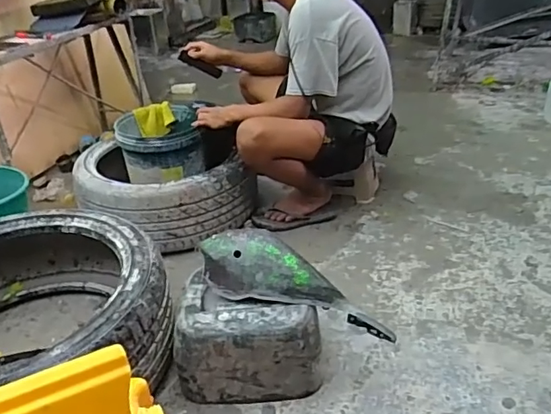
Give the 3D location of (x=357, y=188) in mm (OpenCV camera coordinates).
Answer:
(295, -65, 1858)

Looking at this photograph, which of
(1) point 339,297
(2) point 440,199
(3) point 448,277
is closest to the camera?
(1) point 339,297

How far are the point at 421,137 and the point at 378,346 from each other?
129.9cm

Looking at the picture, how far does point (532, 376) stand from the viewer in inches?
44.67

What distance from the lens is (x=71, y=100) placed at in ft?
7.236

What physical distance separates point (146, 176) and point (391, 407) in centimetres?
105.2

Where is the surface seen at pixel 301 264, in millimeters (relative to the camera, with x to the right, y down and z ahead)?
(56, 124, 1120)

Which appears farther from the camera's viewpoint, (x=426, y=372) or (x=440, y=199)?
(x=440, y=199)

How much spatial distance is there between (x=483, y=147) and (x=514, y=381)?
50.07 inches

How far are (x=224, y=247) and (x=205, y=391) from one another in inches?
12.16

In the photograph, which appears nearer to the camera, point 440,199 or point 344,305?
point 344,305

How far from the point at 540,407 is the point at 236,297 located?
2.191 feet

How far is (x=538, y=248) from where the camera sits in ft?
5.080

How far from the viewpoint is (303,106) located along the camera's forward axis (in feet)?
5.252

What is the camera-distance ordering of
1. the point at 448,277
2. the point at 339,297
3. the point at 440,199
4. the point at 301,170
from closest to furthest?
the point at 339,297 < the point at 448,277 < the point at 301,170 < the point at 440,199

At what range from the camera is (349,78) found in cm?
158.3

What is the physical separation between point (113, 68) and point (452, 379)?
78.19 inches

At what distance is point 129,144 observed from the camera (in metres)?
1.680

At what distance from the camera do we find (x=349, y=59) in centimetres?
154.4

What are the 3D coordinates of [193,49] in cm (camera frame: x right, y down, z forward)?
(-29.9, -57.0, 188.1)

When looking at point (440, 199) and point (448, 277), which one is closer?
point (448, 277)

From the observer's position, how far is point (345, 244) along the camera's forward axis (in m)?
1.633

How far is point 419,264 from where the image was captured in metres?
1.508
